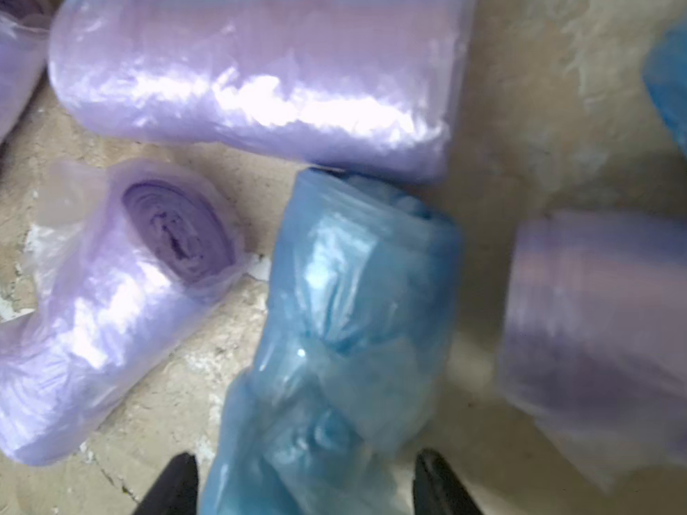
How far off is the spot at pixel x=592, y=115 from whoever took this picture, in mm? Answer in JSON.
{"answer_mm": 100}
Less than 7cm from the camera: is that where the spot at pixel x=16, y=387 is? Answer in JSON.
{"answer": false}
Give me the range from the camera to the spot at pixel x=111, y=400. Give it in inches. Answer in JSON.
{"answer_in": 5.5}
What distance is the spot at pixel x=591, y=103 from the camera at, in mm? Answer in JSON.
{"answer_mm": 99}
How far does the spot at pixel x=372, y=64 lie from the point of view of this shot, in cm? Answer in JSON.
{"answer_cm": 8.5}
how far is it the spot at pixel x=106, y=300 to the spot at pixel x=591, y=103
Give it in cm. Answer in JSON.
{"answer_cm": 11.8}
